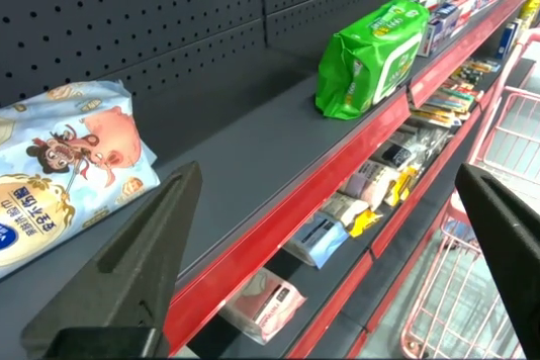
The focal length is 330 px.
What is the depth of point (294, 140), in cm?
42.1
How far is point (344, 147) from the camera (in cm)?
41.9
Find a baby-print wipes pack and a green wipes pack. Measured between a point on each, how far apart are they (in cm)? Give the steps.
Baby-print wipes pack: at (49, 173), depth ≈ 27.2 cm
Green wipes pack: at (372, 56), depth ≈ 39.5 cm
Gap across the image ≈ 32.4 cm
Depth gap = 39.5 - 27.2 = 12.3 cm
Total distance = √(gap across the image² + depth gap²) = √(32.4² + 12.3²) = 34.7 cm
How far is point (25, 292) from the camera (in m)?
0.28
